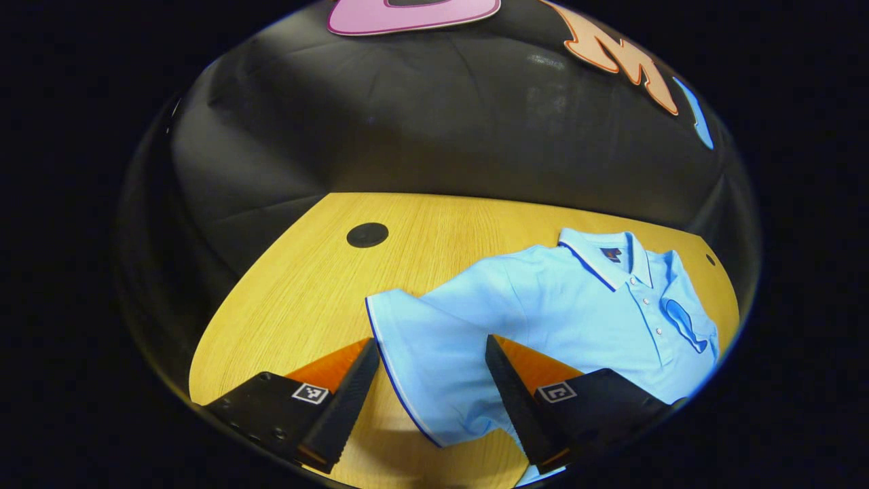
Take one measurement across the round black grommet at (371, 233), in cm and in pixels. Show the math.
Physical size ≈ 5.1 cm
Edges: (346, 241), (388, 229)
Apparent size = √((388 − 346)² + (241 − 229)²) = 44 px
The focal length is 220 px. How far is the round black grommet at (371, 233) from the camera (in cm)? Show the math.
Depth = focal length × physical size ÷ apparent size = 220 × 5.1 ÷ 44 = 25.5 cm
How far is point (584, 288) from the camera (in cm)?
17.3
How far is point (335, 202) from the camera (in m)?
0.318
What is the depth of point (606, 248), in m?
0.231
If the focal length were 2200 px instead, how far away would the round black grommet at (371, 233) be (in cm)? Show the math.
Depth = focal length × physical size ÷ apparent size = 2200 × 5.1 ÷ 44 = 255.0 cm
